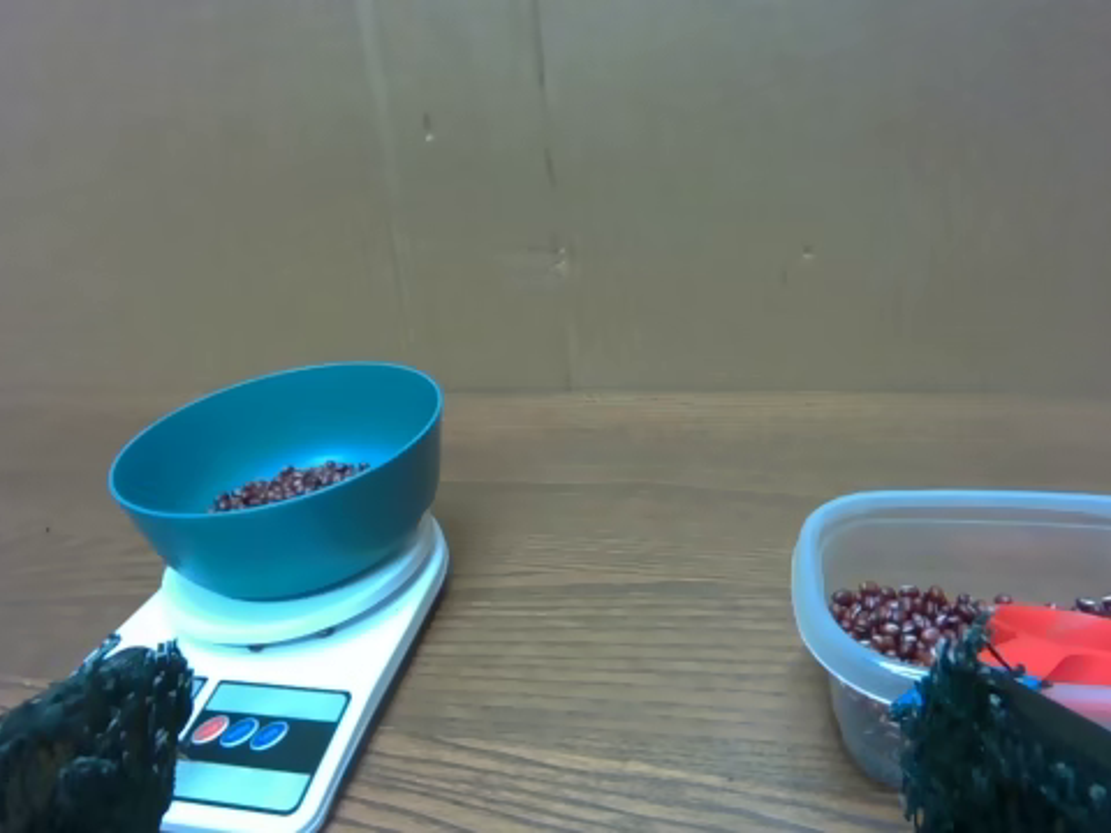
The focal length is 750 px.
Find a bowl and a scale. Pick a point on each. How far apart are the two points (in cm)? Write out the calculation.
Bowl: pixel (350, 413), depth ≈ 46.3 cm
Scale: pixel (295, 660), depth ≈ 34.4 cm
Difference across the image ≈ 11.4 cm
Depth difference = 46.3 - 34.4 = 11.9 cm
Total distance = √(difference across the image² + depth difference²) = √(11.4² + 11.9²) = 16.5 cm
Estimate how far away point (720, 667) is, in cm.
34.3
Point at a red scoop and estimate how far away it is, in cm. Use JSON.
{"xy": [1070, 646], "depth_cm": 24.9}
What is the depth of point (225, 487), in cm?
44.0
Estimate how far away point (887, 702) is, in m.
0.24
